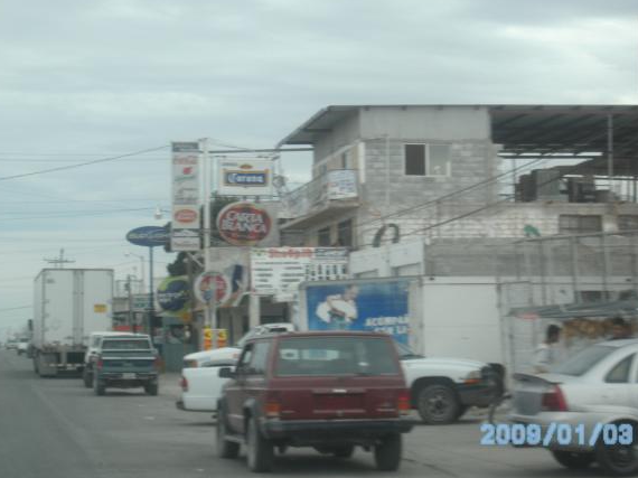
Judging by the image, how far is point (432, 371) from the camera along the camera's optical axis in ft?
65.0

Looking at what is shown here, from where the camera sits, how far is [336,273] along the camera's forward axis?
128 feet

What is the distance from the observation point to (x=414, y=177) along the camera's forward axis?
4219 cm

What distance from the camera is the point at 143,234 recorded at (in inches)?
1942

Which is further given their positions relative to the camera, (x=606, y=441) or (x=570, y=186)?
(x=570, y=186)

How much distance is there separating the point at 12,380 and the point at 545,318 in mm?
27472

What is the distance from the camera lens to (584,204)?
133ft

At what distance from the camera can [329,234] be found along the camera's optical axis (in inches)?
1818

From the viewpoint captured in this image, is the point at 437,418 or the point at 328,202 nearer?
the point at 437,418

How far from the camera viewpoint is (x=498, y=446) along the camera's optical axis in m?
15.9

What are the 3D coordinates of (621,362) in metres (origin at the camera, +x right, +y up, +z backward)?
(3.39, -1.38, -12.21)

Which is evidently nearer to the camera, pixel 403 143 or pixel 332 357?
pixel 332 357

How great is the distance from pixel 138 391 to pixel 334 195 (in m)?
10.8

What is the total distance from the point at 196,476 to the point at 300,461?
1835 millimetres

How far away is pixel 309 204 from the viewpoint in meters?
45.6

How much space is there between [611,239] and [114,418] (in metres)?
15.5

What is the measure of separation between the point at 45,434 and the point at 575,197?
2737cm

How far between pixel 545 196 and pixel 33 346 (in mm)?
24278

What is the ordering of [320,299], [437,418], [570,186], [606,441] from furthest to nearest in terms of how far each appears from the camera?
[570,186], [320,299], [437,418], [606,441]

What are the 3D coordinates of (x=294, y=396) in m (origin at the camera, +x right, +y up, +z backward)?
(-0.28, -1.81, -12.51)

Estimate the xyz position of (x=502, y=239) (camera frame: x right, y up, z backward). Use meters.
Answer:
(5.98, 0.00, -35.68)

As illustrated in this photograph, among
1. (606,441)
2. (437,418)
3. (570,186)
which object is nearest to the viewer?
(606,441)

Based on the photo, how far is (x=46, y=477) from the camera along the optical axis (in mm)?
13031
